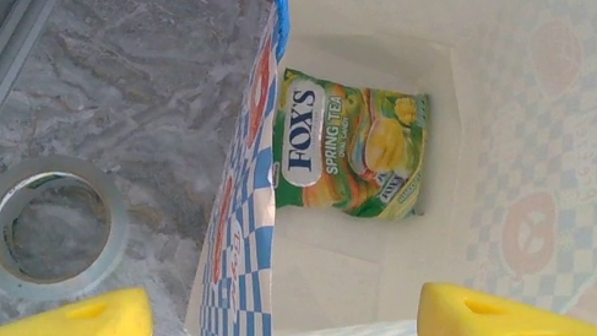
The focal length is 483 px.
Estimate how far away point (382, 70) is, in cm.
48.1
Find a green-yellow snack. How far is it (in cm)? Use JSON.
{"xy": [352, 146], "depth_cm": 42.1}
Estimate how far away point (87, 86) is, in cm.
42.4
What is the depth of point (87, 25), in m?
0.442
